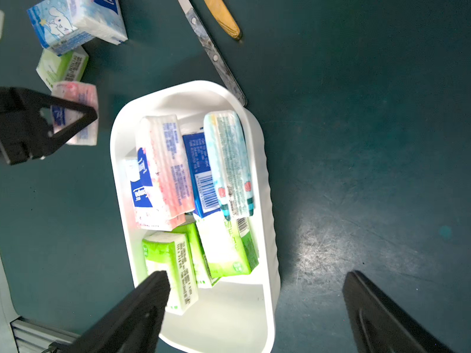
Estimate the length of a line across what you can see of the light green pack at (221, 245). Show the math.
True size: about 5.5 cm
Opposite edges: (204, 250), (251, 237)
Size in the image = sqrt((251 - 204)^2 + (250 - 237)^2) = 49 px
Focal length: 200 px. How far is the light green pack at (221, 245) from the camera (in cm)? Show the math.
Distance from the camera = focal length * true size / size in the image = 200 * 5.5 / 49 = 22.4 cm
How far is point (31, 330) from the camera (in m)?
0.489
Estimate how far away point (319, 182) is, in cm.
20.4
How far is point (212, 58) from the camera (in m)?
0.222
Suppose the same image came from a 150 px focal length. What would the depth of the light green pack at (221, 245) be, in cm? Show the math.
Distance from the camera = focal length * true size / size in the image = 150 * 5.5 / 49 = 16.8 cm
